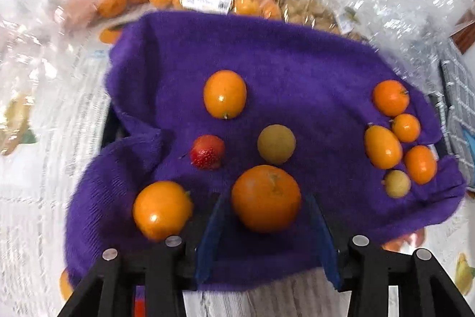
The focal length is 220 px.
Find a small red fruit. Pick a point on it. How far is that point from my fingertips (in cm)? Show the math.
Where the fingertips would meet: pixel (266, 199), depth ≈ 13.1 cm
Small red fruit: pixel (207, 152), depth ≈ 13.2 cm
Forward = object depth - fingertip depth = 13.2 - 13.1 = 0.1 cm
Right of the fingertips ≈ -3.6 cm
Down from the fingertips ≈ -2.8 cm
Total distance = √(forward² + right² + down²) = √(0.1² + (-3.6)² + (-2.8)²) = 4.6 cm
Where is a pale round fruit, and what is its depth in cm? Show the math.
Location: (277, 141)
Edges: (259, 135), (293, 152)
Size in the image = √((293 - 259)² + (152 - 135)²) = 38 px
True size ≈ 2.6 cm
Distance = focal length · true size / size in the image = 220 · 2.6 / 38 = 15.1 cm
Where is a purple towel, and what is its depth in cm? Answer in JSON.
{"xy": [309, 81], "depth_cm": 21.7}
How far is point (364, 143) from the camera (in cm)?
19.3
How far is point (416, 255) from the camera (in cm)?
6.1
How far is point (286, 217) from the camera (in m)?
0.12
